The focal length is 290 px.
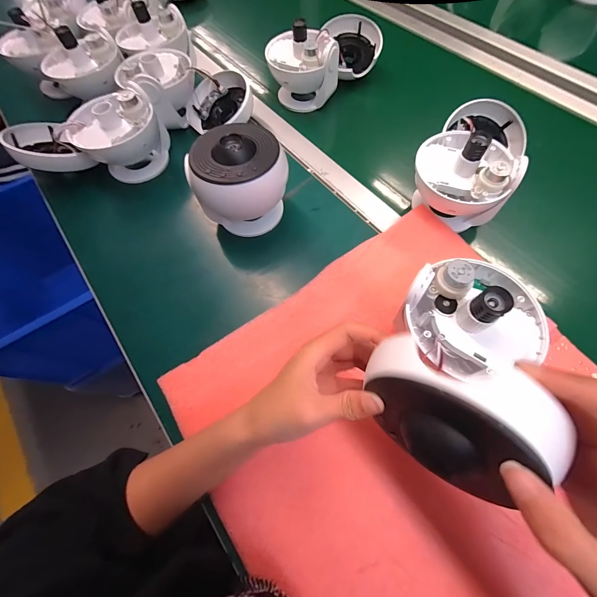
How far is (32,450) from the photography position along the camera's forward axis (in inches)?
46.63

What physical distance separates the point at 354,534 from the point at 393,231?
0.326 metres

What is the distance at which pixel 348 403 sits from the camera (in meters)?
0.202

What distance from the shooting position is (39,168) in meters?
0.439

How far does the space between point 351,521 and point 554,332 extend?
0.290m

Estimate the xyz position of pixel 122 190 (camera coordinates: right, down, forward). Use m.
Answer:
(-0.271, -0.170, 0.462)

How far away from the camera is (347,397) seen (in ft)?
0.668

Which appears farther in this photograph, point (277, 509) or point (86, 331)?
point (86, 331)

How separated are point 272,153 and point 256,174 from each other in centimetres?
3.8

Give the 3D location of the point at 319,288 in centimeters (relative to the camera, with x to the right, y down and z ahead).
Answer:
(2.9, -1.4, 36.2)

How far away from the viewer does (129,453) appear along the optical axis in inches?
10.86

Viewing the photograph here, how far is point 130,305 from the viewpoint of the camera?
384 millimetres

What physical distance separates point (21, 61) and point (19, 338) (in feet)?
1.603

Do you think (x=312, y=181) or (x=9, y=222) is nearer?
(x=312, y=181)

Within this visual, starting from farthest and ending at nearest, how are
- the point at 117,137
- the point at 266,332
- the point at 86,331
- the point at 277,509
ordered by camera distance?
the point at 86,331, the point at 117,137, the point at 266,332, the point at 277,509

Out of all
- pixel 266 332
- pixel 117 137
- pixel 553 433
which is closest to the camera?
pixel 553 433

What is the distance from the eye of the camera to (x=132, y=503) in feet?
0.777

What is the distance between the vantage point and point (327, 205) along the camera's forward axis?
428mm

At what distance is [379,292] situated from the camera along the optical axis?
1.150ft

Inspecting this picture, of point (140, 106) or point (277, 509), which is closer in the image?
point (277, 509)

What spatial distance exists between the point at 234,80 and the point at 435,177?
1.261ft

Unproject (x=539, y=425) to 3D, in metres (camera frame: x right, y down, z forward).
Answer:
(0.121, 0.063, 0.142)

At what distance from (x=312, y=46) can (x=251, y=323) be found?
43.7 centimetres
